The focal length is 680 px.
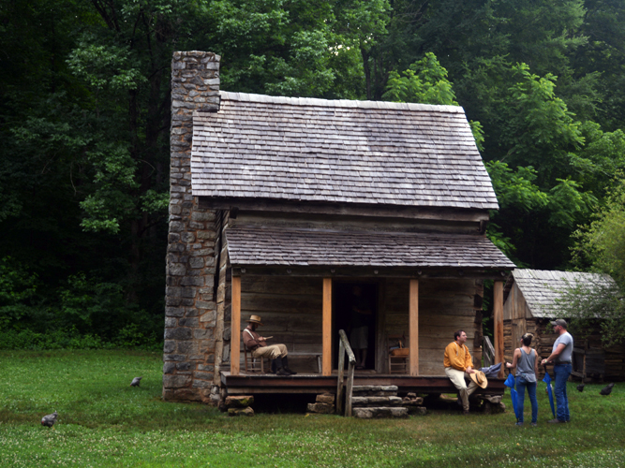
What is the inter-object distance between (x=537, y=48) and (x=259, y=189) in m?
23.6

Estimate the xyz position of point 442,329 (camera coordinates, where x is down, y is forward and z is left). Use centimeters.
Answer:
(221, 1560, -299)

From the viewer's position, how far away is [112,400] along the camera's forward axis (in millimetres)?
14261

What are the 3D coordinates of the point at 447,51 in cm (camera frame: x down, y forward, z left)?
(-922, 3436, -682)

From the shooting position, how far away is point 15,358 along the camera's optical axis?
20.9 meters

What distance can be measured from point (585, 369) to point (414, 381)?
10.4m

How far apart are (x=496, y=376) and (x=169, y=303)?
299 inches

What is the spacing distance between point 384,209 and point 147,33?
1535cm

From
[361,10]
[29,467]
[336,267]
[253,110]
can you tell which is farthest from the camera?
[361,10]

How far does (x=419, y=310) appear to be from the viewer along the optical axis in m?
15.6

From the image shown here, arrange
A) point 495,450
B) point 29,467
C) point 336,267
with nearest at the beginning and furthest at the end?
point 29,467, point 495,450, point 336,267

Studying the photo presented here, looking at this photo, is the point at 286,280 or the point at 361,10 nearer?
the point at 286,280

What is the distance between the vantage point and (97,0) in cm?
2736

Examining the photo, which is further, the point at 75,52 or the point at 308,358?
the point at 75,52

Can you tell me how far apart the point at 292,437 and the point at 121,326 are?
55.9ft

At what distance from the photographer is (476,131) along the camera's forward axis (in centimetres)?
2759

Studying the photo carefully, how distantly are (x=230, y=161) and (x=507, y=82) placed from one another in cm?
2103

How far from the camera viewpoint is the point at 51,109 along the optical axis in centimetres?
2619

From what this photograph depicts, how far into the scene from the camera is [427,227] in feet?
51.9

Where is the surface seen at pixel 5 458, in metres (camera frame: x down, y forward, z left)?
(2.76, 8.24, 3.78)

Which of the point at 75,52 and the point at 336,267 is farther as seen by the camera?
the point at 75,52

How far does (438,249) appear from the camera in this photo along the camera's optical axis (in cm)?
1467

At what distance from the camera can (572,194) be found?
2737 centimetres
